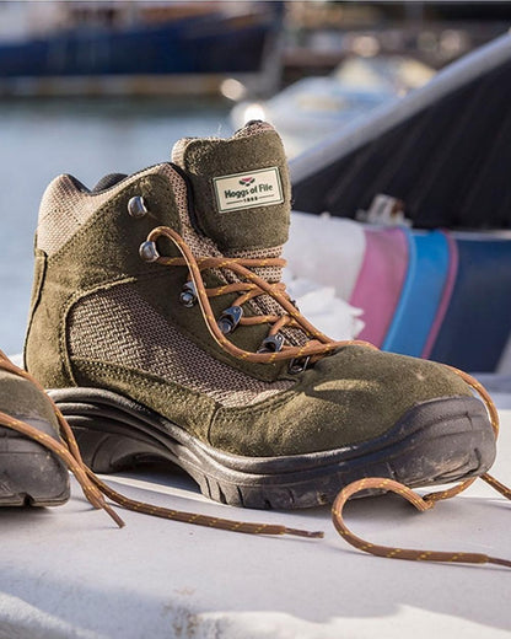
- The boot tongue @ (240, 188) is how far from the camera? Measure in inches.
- 50.1 inches.
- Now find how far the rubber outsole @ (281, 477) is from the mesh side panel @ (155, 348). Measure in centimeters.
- 12.5 centimeters.
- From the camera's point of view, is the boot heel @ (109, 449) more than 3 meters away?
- No.
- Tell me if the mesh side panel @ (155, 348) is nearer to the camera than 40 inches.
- No.
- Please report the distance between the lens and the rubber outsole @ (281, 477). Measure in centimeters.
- 122.6 centimeters.
